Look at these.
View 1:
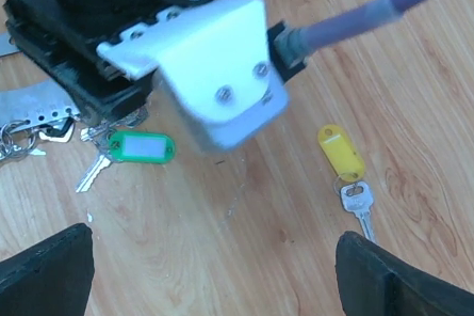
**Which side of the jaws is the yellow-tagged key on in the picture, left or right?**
right

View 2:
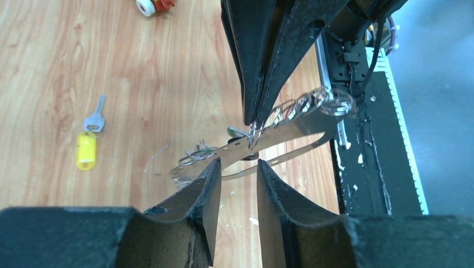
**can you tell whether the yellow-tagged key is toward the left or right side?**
left

